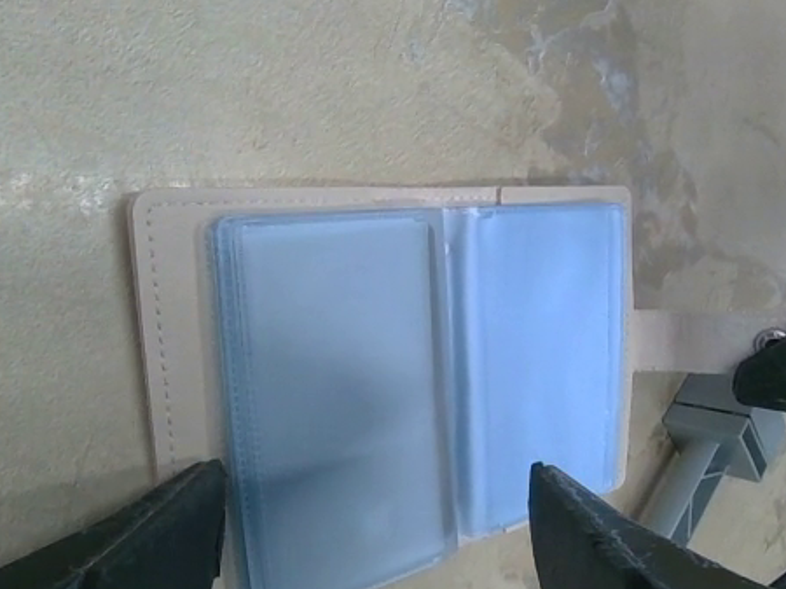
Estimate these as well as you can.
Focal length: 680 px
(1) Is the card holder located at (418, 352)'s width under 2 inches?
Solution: no
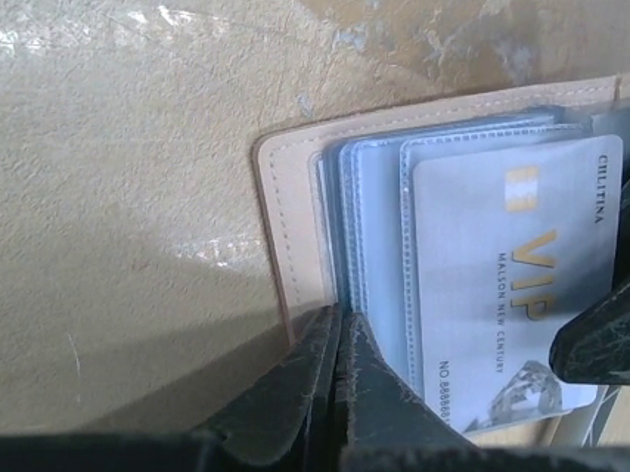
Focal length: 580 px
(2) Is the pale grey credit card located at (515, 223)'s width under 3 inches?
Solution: yes
